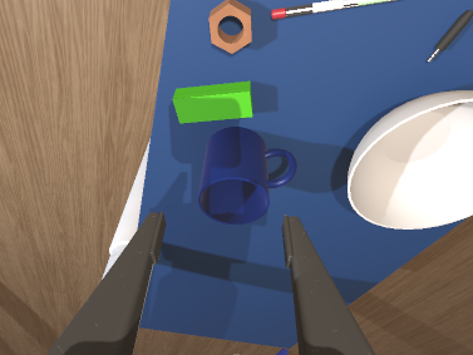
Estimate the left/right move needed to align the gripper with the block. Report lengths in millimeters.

Roughly 24 millimetres left for the block.

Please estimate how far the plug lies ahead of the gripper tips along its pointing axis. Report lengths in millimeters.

The plug: 229 millimetres.

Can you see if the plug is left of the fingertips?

No

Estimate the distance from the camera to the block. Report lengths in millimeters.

345 millimetres from the camera.

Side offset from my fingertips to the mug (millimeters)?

Best guess: 10 millimetres right.

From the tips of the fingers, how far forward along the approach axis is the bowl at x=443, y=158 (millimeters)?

233 millimetres more.

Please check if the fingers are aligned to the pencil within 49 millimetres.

No

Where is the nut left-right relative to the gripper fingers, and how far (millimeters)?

It's 11 millimetres left.

